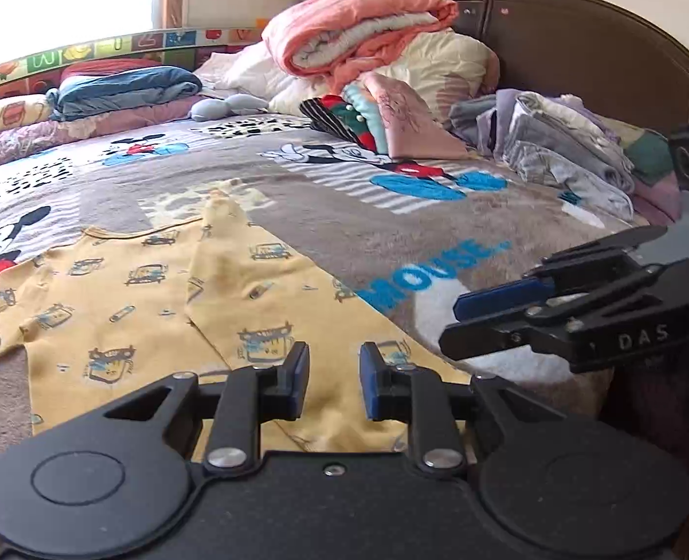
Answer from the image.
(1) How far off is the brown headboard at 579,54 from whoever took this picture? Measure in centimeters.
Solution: Roughly 76.7 cm from the viewpoint.
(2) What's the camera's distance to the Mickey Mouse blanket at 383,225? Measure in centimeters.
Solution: Looks like 34.7 cm.
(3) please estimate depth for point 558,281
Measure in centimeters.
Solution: It's 18.7 cm away.
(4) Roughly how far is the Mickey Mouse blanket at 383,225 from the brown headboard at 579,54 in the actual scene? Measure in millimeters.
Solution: approx 1005 mm
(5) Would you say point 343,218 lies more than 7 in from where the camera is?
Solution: yes
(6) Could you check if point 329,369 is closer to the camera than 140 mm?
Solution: no
